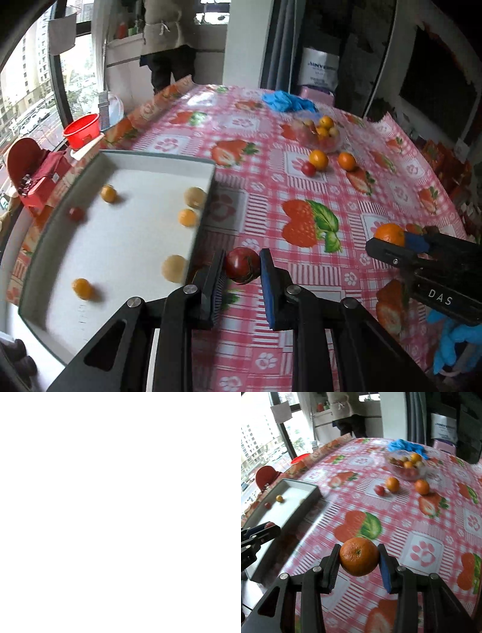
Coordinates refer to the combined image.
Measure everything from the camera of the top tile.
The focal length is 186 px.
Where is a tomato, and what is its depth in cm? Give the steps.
Pixel: (242, 265)
Edge pixels: (242, 246), (242, 285)
Size in the image = 285 - 246 = 39 px
Physical size: about 2.4 cm
Depth = focal length * physical size / size in the image = 186 * 2.4 / 39 = 11.4 cm
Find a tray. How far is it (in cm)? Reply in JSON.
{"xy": [156, 158], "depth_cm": 24.5}
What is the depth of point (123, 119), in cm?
30.2
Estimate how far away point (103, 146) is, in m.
0.264
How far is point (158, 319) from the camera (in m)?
0.065
